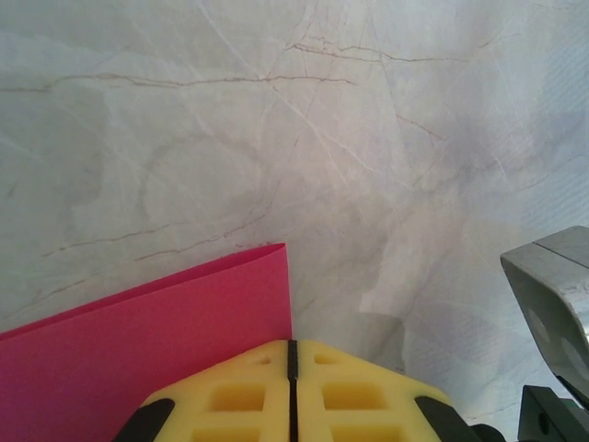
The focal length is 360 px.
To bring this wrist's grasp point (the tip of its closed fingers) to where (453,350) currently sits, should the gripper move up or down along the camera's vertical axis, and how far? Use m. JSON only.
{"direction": "down", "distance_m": 0.019}

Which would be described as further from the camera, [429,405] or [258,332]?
[258,332]

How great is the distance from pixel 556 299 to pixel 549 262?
0.036ft

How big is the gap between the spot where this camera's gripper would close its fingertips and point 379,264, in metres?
0.039

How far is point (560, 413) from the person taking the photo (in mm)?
117

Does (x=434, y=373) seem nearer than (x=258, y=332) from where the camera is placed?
No

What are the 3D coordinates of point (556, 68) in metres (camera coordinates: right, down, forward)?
(0.122, -0.070, 0.163)

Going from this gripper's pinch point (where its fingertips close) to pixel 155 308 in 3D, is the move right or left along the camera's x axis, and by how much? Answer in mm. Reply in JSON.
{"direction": "left", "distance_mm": 27}

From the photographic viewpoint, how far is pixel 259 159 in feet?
0.261

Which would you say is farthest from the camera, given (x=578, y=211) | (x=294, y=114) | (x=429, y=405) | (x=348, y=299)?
(x=578, y=211)

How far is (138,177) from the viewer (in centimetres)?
6.5

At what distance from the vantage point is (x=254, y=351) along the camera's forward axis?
8.1cm

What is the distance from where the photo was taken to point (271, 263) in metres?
0.085

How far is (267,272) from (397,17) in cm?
7.6

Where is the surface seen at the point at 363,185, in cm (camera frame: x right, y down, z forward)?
(2.1, -1.0, 10.1)

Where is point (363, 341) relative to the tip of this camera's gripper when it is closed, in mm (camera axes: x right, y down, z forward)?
(22, 2, 20)

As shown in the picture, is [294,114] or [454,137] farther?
[454,137]

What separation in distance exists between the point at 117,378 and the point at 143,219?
0.103 ft

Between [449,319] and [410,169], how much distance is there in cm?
6.9

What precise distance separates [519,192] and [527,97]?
0.136 ft

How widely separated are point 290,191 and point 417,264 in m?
0.061

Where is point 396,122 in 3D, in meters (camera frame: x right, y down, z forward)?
(0.031, -0.029, 0.104)

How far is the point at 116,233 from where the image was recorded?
0.212 feet

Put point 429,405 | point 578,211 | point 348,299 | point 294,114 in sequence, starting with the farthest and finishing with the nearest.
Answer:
point 578,211 → point 348,299 → point 294,114 → point 429,405

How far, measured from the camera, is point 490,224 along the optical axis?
0.495 feet

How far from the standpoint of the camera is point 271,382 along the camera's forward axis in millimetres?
68

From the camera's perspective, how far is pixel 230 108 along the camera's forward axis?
0.073 metres
